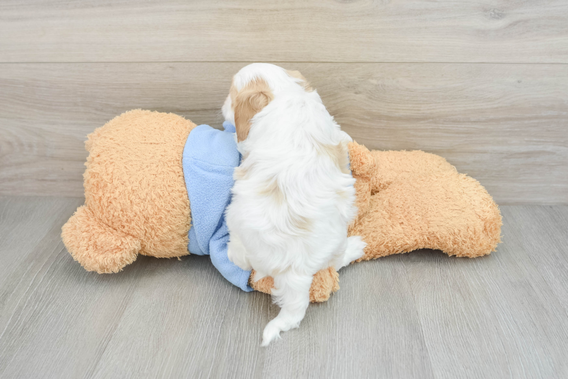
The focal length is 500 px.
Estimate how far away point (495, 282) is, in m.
0.53
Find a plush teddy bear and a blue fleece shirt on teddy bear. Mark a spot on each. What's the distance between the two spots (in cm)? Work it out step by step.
Plush teddy bear: pixel (200, 183), depth ≈ 50.4 cm
Blue fleece shirt on teddy bear: pixel (211, 195), depth ≈ 50.1 cm
Offset across the image ≈ 1.7 cm
Depth offset = 50.4 − 50.1 = 0.3 cm
Distance = √(offset across the image² + depth offset²) = √(1.7² + 0.3²) = 1.7 cm
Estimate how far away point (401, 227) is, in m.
0.55
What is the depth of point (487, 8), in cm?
54.3
